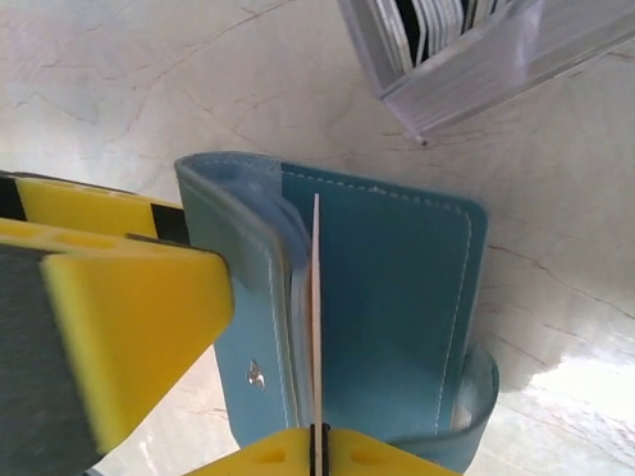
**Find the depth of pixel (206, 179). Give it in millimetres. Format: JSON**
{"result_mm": 134}

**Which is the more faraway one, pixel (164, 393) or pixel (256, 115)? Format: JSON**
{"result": "pixel (256, 115)"}

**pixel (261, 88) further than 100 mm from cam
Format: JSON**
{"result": true}

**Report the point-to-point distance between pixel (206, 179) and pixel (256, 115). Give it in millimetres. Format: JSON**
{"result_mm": 55}

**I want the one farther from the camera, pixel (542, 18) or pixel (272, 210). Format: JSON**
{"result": "pixel (272, 210)"}

